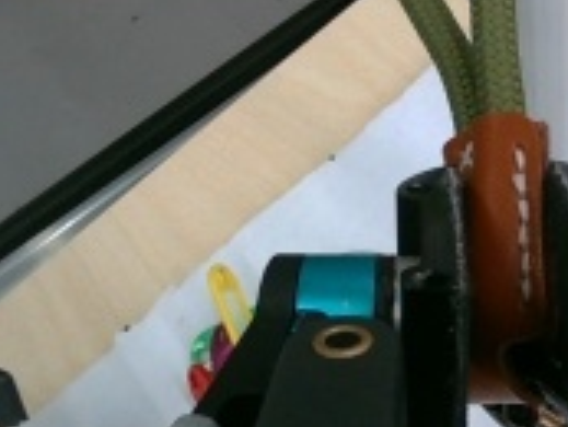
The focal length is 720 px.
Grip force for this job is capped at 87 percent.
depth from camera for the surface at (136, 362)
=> 345 mm
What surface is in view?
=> A white, paper-like sheet lies over a pale wooden surface.
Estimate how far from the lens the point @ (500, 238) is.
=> 92 mm
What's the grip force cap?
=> 87 percent
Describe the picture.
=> A close view shows a black mechanism with a teal cylinder and a brown stitched leather piece on green cord, with small colourful plastic items behind it on a white sheet.
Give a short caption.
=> Brown stitched leather and green cord by a black gripper
